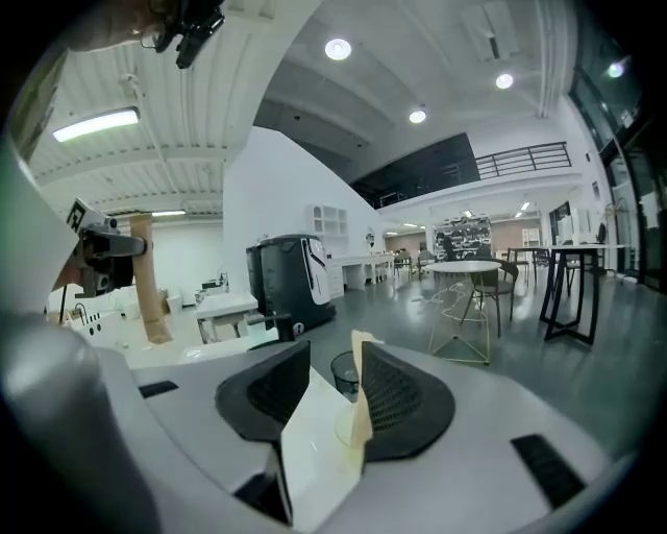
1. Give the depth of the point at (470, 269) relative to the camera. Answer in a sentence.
That's 2.4 feet.
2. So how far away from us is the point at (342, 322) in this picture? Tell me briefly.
About 6.1 feet.
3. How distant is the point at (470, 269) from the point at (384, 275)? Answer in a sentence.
The distance is about 12.9 feet.
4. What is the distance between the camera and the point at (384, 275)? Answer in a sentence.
The camera is 15.0 feet from the point at (384, 275).
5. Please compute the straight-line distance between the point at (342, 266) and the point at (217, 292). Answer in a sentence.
My estimate is 7.3 feet.
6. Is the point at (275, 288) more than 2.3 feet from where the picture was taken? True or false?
true
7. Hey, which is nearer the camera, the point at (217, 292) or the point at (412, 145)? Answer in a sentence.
The point at (217, 292) is nearer the lens.
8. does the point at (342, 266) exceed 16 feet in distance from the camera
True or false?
false
